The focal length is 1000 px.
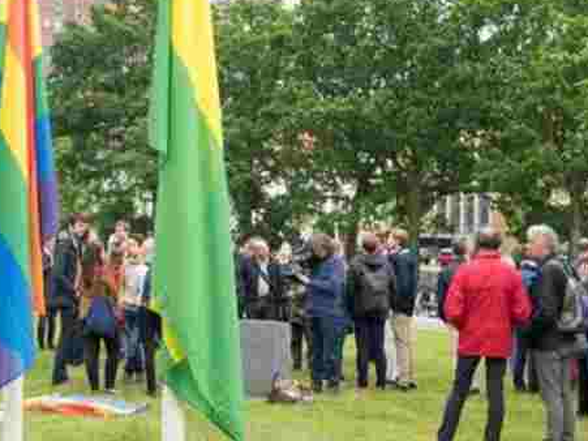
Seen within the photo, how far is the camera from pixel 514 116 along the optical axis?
34.7m

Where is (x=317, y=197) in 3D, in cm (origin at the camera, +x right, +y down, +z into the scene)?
(99, -96, 4249)

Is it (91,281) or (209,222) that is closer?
(209,222)

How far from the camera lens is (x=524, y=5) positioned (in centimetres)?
3651

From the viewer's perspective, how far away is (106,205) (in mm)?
46043

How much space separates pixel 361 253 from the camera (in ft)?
46.3

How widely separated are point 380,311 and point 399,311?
3.09 feet

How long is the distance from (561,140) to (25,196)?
30.5 m

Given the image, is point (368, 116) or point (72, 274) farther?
point (368, 116)

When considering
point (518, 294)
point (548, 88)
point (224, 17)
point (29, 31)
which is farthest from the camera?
point (224, 17)

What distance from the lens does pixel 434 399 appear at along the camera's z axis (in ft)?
44.7

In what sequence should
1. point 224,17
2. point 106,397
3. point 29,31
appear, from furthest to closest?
point 224,17, point 106,397, point 29,31

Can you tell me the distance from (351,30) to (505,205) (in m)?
8.98

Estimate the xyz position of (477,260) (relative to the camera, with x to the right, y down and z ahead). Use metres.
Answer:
(1.72, 0.37, 9.49)

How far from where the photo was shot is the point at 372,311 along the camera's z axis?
1370cm

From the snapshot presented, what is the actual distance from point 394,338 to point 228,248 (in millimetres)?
10123

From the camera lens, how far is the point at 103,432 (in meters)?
8.99

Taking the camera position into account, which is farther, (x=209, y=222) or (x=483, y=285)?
(x=483, y=285)

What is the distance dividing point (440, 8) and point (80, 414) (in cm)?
3012

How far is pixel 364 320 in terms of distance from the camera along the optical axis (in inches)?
547

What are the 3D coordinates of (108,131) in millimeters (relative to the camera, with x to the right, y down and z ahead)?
(-9241, -4460, 49813)

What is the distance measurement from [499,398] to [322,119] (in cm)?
2881

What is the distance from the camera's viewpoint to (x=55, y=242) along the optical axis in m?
14.0
